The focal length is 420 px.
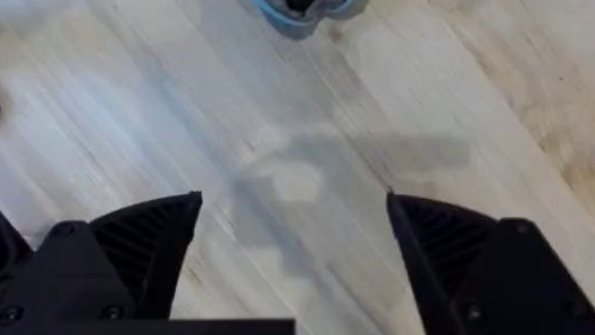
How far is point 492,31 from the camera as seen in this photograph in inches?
14.82

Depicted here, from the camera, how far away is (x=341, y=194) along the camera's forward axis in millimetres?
397

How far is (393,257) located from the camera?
402 millimetres

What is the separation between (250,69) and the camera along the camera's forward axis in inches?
15.23

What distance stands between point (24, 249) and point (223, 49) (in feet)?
0.93

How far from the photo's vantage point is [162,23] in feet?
1.26

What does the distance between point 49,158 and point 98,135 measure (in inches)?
2.17

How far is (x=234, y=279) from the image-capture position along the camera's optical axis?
40.9 centimetres

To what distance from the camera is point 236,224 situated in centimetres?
40.3

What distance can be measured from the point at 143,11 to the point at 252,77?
0.12 metres

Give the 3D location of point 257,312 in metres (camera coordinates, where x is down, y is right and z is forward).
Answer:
(0.144, -0.040, 0.412)

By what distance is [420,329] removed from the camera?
1.344ft

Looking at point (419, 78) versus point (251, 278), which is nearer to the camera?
point (419, 78)

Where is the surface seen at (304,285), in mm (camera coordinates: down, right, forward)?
(116, 7, 407)

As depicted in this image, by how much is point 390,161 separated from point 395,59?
94 millimetres

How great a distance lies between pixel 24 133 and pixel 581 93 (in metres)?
0.53

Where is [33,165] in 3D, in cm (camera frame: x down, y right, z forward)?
(-0.2, -26.0, 40.4)

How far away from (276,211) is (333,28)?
17.9 centimetres

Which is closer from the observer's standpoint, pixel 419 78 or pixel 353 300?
pixel 419 78

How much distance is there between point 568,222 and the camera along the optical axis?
1.290ft
